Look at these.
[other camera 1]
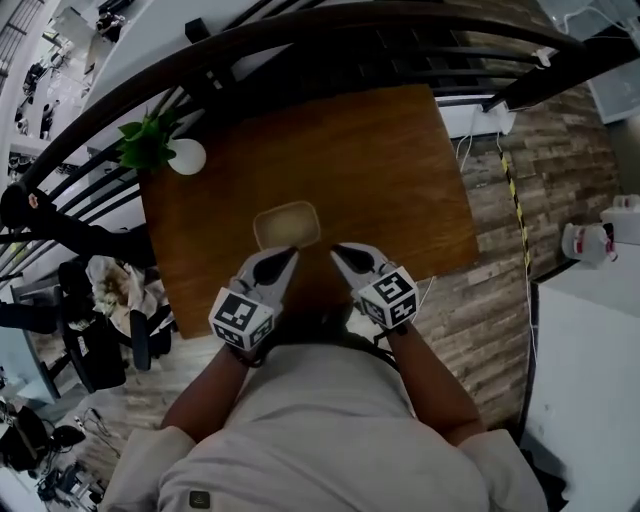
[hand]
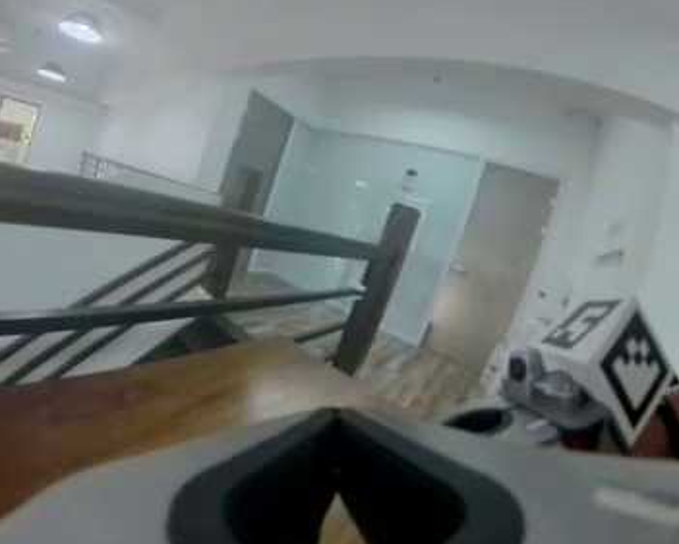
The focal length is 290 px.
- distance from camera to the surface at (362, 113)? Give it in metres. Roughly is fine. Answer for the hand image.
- 3.8 meters
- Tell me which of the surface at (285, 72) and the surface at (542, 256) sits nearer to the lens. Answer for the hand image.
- the surface at (285, 72)
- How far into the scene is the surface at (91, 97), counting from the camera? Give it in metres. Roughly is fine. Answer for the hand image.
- 4.4 meters
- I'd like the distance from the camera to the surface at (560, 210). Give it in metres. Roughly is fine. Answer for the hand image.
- 2.9 meters
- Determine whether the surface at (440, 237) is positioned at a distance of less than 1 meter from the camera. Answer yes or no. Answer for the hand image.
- no
